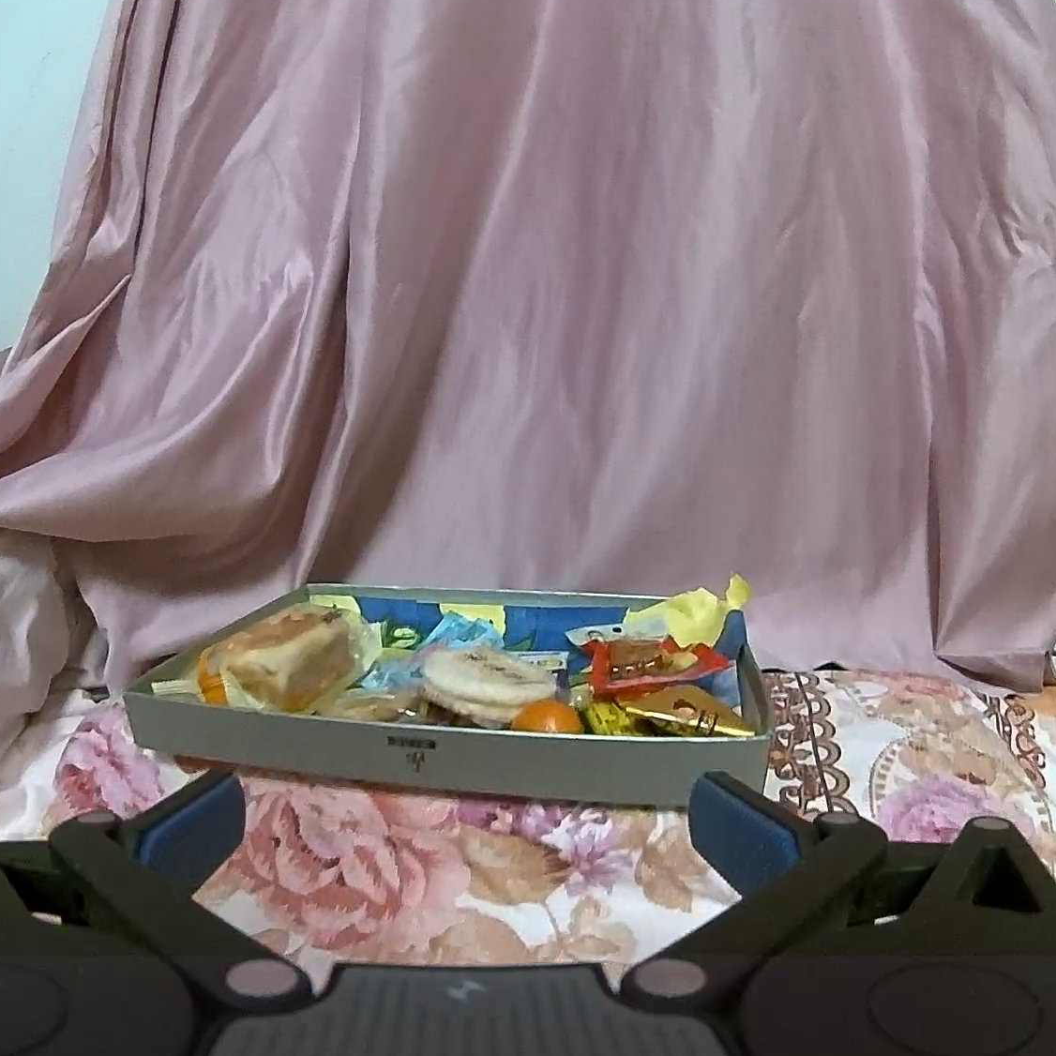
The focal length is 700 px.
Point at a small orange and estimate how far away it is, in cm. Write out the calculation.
Pixel: (539, 717)
Endpoints: (516, 716), (579, 716)
Size in pixels = 579 − 516 = 63 px
Real size ≈ 2.9 cm
Distance from the camera = focal length × real size / size in pixels = 700 × 2.9 / 63 = 32.2 cm
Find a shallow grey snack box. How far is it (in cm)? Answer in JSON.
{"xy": [648, 772], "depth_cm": 29.0}
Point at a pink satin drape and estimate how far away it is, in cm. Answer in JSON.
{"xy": [482, 273], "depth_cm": 59.1}
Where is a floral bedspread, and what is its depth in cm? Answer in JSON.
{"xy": [336, 874], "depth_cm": 34.3}
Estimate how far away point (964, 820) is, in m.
0.259
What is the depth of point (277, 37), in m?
0.488
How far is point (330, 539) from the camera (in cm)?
60.3
